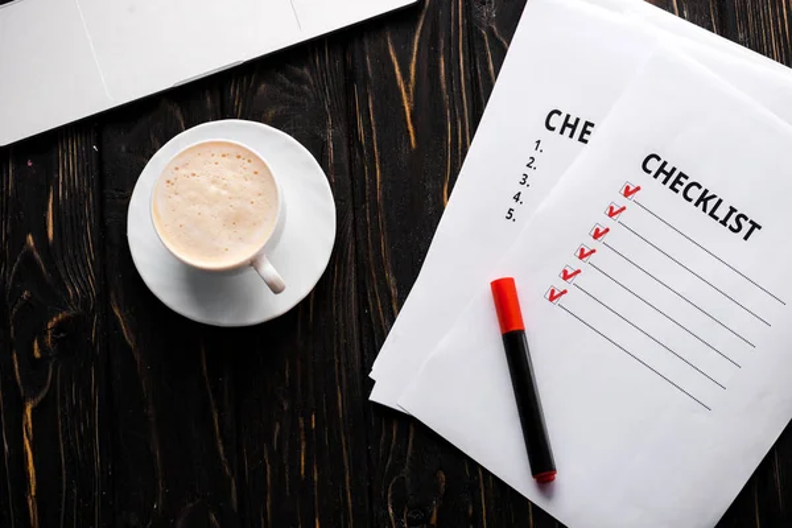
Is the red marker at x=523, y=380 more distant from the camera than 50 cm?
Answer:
yes
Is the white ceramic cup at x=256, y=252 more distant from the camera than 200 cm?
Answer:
no
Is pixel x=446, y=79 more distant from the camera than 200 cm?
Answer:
no
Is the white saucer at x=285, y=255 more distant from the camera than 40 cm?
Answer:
yes
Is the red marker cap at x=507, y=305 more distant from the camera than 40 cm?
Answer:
yes
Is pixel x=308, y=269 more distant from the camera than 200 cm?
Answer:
no
